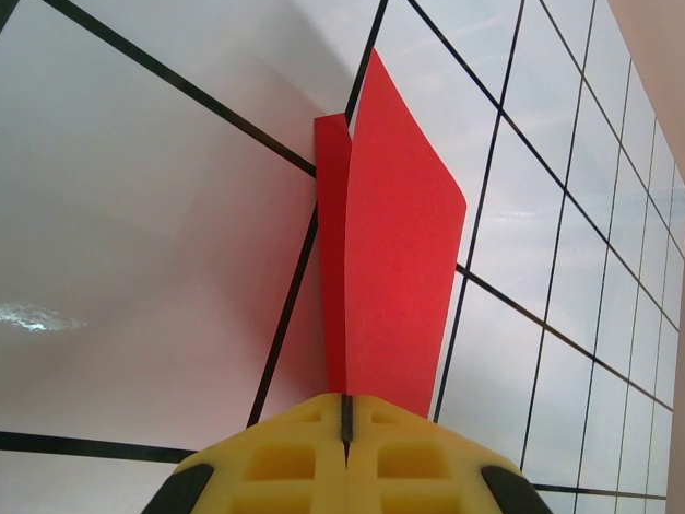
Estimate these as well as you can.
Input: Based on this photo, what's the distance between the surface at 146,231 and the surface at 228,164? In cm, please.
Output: 3.3 centimetres
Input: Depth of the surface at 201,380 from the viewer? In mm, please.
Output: 127 millimetres
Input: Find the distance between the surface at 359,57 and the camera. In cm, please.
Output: 17.3 centimetres
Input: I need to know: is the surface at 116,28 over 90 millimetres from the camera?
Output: yes
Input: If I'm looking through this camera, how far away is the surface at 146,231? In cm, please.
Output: 11.8 centimetres
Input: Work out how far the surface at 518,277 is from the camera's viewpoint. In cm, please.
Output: 26.0 centimetres
